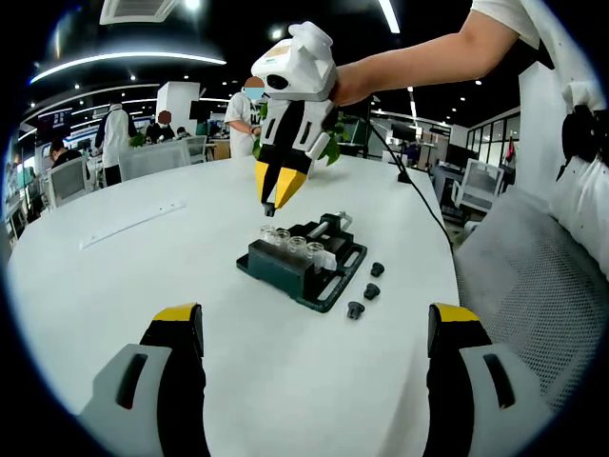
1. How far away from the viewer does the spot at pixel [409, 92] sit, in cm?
I'd say 427.2 centimetres.
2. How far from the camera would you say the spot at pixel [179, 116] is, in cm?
Somewhere near 425.2 centimetres.
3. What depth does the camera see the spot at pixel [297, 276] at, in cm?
Around 20.1 centimetres.
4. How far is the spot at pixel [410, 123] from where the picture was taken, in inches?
203.5 inches, roughly.
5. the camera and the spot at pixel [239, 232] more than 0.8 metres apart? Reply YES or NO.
NO
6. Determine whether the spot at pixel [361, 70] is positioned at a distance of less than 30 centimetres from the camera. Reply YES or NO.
YES
